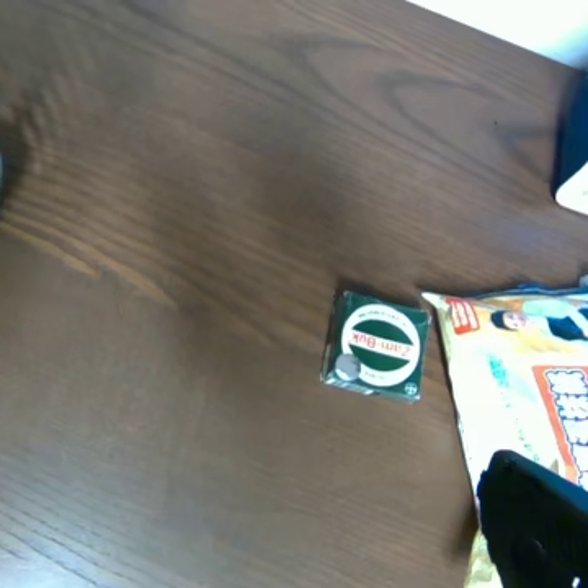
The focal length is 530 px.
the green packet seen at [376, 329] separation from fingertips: 285 millimetres
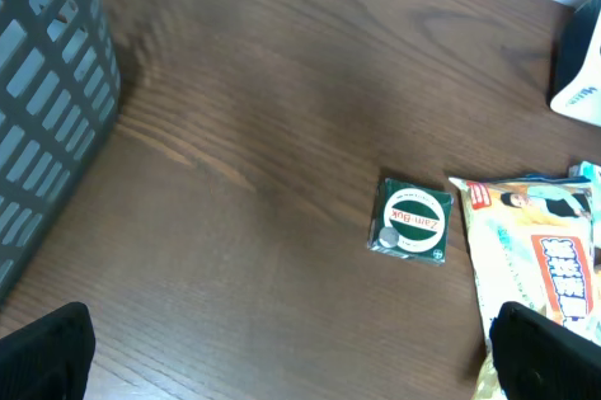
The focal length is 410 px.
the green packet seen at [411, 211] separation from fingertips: 284 millimetres
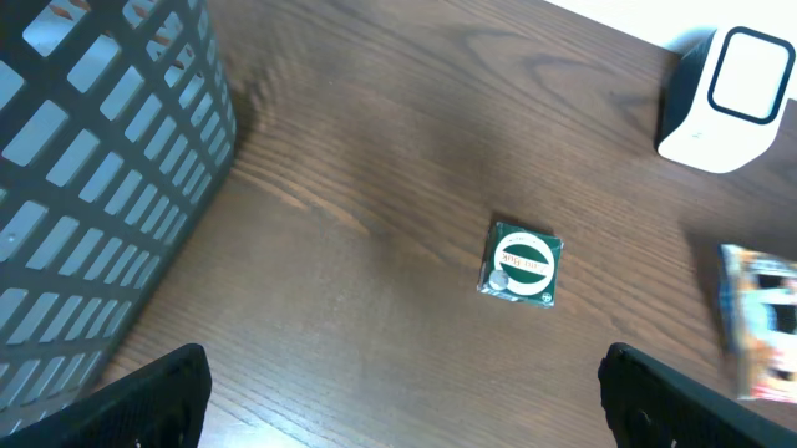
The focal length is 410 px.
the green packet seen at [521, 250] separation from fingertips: 285 millimetres
